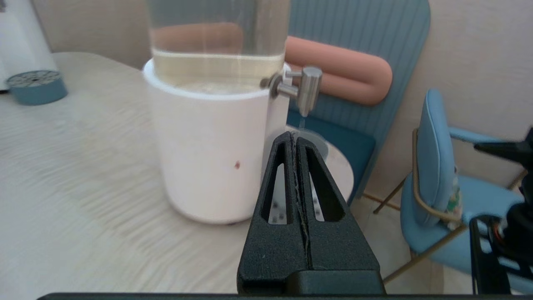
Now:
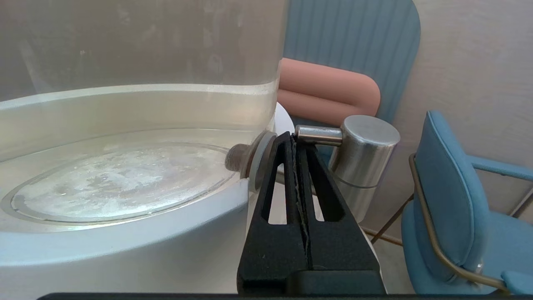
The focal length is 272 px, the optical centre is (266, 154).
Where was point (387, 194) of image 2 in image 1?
[395, 165]
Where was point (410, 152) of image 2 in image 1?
[414, 127]
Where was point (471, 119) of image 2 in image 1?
[474, 100]
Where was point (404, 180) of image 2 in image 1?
[411, 153]
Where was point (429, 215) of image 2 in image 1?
[417, 173]
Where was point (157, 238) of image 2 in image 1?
[239, 98]
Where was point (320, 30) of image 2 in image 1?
[343, 17]
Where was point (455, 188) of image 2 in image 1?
[432, 146]
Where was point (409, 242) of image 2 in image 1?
[405, 201]
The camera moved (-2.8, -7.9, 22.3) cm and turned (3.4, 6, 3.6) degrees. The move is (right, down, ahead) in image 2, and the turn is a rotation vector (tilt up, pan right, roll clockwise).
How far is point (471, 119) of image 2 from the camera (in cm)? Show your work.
Same point in image 1: (474, 100)
Lens distortion: small
With the camera's turn undone = (474, 100) rotated by (-3.4, -6, -3.6) degrees = (427, 109)
Shift in x = 427 - 471 = -44 px
Pixels from centre = 427 - 266 = 161 px
Depth = (focal length * move right - pixels from centre * move ahead) / shift = (272 * (-2.8) - 161 * 22.3) / (-44) = (-761.6 - 3590.3) / (-44) = -4351.9 / (-44) = 98.9 cm
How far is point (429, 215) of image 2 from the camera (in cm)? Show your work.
Same point in image 1: (417, 173)
Lens distortion: small
With the camera's turn undone = (417, 173) rotated by (-3.4, -6, -3.6) degrees = (384, 180)
Shift in x = 384 - 429 = -45 px
Pixels from centre = 384 - 266 = 118 px
Depth = (focal length * move right - pixels from centre * move ahead) / shift = (272 * (-2.8) - 118 * 22.3) / (-45) = (-761.6 - 2631.4) / (-45) = -3393 / (-45) = 75.4 cm
